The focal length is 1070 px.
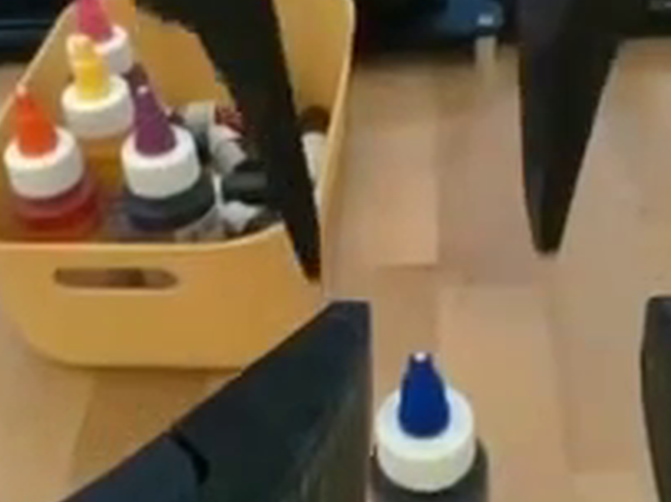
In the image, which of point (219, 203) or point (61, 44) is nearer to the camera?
point (219, 203)

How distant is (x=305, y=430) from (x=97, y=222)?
1.161 feet

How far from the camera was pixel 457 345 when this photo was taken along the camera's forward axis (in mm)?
442

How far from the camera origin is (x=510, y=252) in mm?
481

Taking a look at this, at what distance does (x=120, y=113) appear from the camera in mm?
426

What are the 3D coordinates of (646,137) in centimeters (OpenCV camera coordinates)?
(15.9, -5.8, 53.6)

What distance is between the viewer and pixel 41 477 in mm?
410

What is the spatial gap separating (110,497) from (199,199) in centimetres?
34.3

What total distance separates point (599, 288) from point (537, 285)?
1.06 inches

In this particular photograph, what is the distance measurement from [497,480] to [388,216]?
0.515 feet

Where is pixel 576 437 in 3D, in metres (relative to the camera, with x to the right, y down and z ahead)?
(0.090, 0.069, 0.402)

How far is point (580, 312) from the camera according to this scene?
0.451 metres

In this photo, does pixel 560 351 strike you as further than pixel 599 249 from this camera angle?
No

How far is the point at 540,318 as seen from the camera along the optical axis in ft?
1.474

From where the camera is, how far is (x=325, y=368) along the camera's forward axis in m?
0.089

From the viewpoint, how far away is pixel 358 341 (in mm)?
97

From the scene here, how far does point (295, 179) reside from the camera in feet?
0.853

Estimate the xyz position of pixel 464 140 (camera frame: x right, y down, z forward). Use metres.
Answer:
(0.067, -0.057, 0.547)

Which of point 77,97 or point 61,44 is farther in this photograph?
point 61,44

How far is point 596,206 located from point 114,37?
232 millimetres
